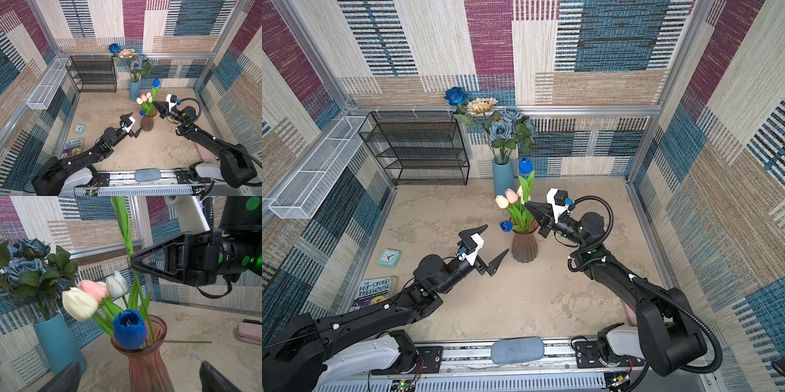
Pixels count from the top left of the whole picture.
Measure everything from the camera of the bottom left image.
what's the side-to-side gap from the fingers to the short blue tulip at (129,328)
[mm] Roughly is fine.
7mm to the left

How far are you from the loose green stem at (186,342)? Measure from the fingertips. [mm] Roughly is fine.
around 422mm

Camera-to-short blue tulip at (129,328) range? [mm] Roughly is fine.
around 106mm

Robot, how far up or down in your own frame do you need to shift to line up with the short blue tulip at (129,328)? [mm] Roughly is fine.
18mm up

